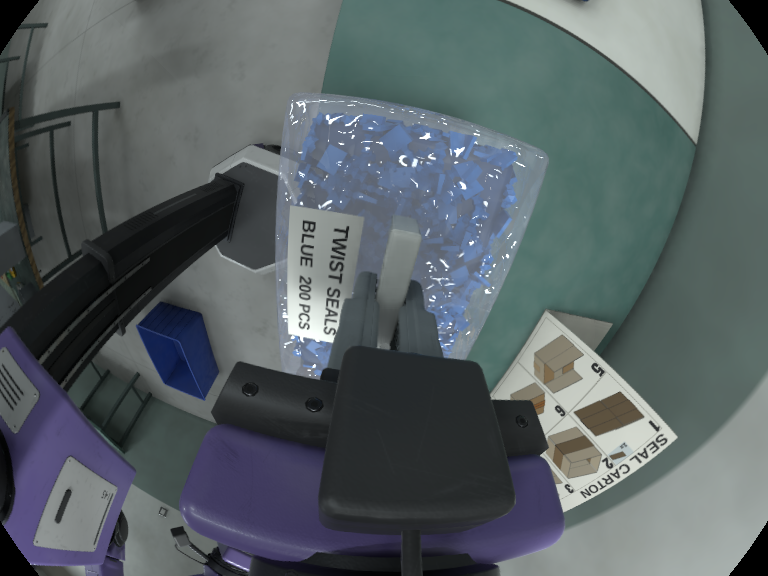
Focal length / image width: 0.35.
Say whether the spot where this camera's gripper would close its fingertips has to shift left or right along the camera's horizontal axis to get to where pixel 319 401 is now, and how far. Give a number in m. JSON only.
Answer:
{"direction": "left", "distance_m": 0.018}

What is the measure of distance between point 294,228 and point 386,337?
7.7 cm

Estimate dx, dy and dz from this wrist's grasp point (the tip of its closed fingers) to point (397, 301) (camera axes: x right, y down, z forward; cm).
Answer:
(0.5, 0.2, -2.9)

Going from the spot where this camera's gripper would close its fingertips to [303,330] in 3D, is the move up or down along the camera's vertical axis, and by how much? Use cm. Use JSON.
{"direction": "down", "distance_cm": 2.4}

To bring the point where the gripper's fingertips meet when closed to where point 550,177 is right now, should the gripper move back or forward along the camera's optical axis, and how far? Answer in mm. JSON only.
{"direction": "forward", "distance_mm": 115}

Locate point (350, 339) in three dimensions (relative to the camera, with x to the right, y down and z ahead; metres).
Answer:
(-0.013, 0.019, 0.100)

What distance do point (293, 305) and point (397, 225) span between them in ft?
0.291

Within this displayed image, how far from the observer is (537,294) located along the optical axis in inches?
14.30

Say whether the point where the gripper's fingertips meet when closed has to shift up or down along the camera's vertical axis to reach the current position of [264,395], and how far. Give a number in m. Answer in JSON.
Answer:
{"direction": "down", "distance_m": 0.023}

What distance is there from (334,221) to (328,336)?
80mm

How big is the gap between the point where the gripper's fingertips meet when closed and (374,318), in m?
0.043

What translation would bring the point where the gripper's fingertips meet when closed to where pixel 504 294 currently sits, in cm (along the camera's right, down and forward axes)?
(17.3, 0.5, 20.7)

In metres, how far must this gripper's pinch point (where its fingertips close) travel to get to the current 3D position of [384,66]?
0.248

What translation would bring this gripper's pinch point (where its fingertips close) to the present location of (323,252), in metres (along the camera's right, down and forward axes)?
(-0.034, -0.024, -0.013)

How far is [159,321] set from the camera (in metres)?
1.275

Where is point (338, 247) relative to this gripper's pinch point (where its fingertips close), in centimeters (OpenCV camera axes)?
(-2.6, -2.7, -1.5)

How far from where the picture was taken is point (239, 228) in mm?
896

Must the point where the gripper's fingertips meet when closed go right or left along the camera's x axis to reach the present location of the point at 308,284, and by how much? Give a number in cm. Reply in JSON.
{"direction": "left", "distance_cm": 4.6}

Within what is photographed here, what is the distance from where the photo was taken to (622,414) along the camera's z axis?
24.9 centimetres

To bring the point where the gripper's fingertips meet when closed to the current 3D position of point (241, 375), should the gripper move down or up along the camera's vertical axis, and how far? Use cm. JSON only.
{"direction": "down", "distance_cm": 1.9}
